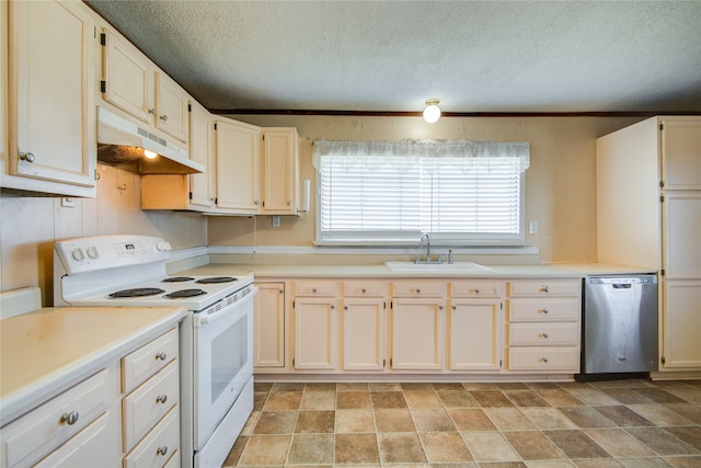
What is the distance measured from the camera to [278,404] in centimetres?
208

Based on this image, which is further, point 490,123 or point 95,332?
point 490,123

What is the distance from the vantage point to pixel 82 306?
135cm

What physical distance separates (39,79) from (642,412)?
361 cm

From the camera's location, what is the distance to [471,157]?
112 inches

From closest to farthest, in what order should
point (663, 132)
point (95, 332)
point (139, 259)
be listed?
point (95, 332)
point (139, 259)
point (663, 132)

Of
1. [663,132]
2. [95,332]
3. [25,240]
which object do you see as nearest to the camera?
[95,332]

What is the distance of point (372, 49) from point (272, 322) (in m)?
2.07

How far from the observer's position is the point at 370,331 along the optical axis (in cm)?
232

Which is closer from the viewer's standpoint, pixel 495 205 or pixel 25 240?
pixel 25 240

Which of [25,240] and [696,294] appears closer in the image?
[25,240]

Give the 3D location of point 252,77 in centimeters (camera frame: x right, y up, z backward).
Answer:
(-74, 119, -223)

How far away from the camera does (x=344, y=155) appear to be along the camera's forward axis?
9.23 ft

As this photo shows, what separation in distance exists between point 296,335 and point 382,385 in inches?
31.1

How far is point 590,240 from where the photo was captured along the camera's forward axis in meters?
2.89

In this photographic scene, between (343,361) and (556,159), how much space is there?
2.77m

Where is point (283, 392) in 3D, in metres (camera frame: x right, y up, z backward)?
(-0.51, -1.20, -2.23)

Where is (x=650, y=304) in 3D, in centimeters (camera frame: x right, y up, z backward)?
(237, -55, -233)

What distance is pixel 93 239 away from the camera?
4.85 ft

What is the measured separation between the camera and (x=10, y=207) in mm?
1193

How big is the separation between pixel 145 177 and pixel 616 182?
3.87m

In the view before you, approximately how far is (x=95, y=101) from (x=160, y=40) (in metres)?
0.79

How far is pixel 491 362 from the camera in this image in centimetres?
233
